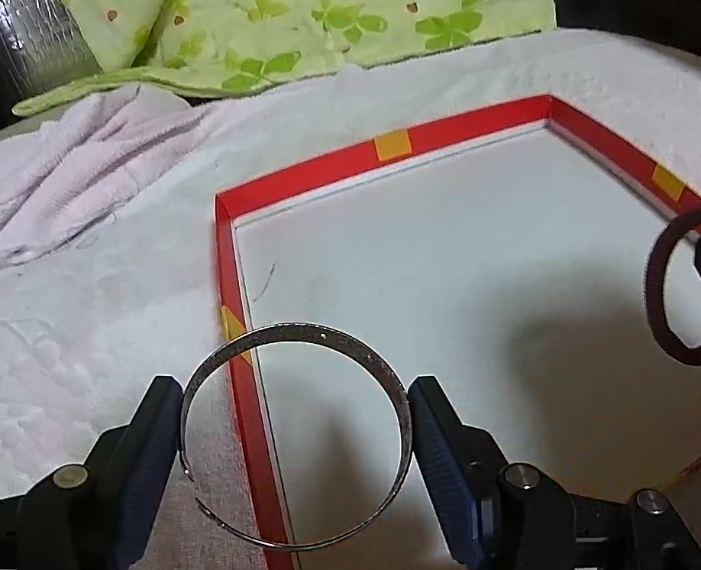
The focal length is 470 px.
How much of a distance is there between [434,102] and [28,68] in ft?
2.642

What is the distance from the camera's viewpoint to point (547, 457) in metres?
0.164

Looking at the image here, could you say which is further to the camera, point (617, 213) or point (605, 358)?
point (617, 213)

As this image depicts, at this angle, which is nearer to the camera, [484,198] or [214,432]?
[214,432]

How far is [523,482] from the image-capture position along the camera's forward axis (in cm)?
7.7

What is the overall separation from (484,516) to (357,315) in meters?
0.165

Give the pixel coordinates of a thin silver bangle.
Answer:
(292,334)

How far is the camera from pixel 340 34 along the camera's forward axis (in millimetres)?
593

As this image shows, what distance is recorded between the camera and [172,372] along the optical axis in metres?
0.234

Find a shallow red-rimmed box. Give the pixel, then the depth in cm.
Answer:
(602, 140), 28.0 cm

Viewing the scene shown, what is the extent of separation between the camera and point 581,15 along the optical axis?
850 mm

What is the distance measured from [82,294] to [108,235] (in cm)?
8.4

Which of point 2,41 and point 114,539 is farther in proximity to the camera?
point 2,41

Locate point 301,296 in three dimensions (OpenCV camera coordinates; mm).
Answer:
(-26, 6, 250)

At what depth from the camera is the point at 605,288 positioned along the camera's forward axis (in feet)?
0.700

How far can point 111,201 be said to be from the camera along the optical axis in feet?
1.347

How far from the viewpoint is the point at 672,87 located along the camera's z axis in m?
0.375

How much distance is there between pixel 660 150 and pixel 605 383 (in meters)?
0.231

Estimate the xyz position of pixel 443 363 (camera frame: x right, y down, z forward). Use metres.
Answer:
(0.042, 0.035, 0.204)
